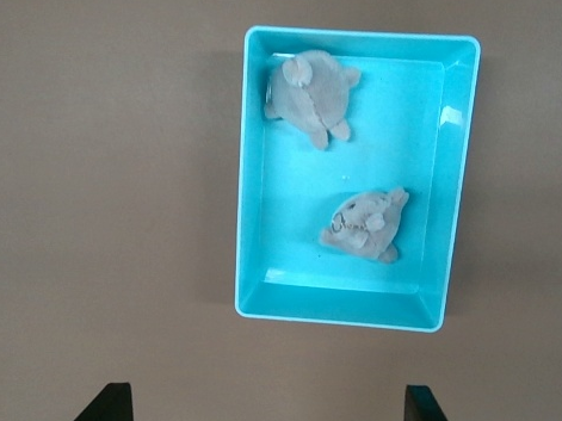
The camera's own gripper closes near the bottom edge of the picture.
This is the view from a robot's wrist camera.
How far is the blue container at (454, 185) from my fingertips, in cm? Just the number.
41.1

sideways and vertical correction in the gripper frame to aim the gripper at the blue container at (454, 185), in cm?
right by 18.3 / up by 8.9

